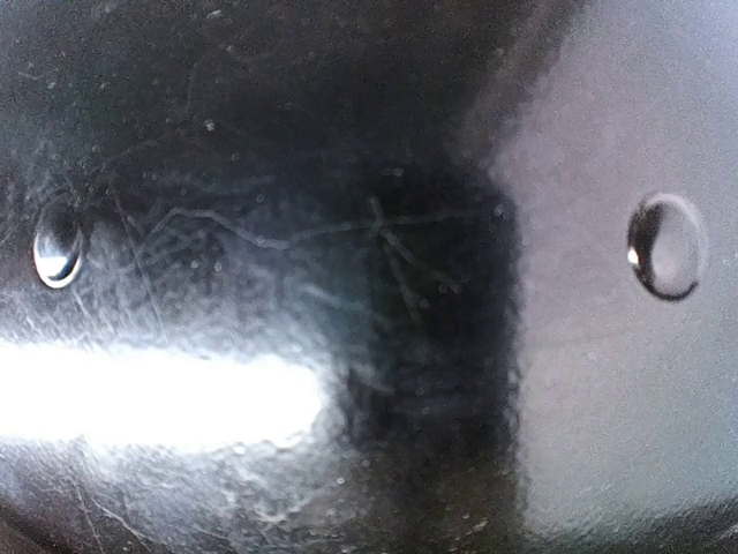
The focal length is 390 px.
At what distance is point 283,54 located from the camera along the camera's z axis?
4.5cm
